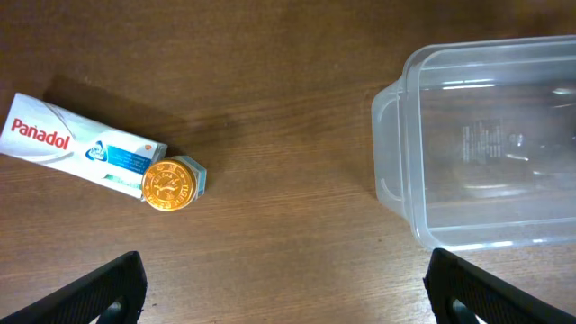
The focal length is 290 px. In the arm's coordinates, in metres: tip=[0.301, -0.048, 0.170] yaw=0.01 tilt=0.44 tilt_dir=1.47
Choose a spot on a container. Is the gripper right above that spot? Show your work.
Container: pixel (474, 112)
Spot straight below the gripper: (278, 195)
Error right in the picture ≈ 0.194 m
Error up in the picture ≈ 0.082 m
Picture right, in the arm's axes = (cos(yaw), sin(yaw)) = (cos(0.01), sin(0.01)) = (1.000, 0.010)
Picture up, in the arm's axes = (-sin(yaw), cos(yaw)) = (-0.010, 1.000)
Move = error right × picture right + error up × picture up = 0.194 × (1.000, 0.010) + 0.082 × (-0.010, 1.000) = (0.193, 0.084) m
Goal = tip + move = (0.301, -0.048) + (0.193, 0.084) = (0.494, 0.036) m
Distance to move = √(0.193² + 0.084²) = 0.210 m
Lined up (within 0.02 m)? 0.210 ≥ 0.02, so no
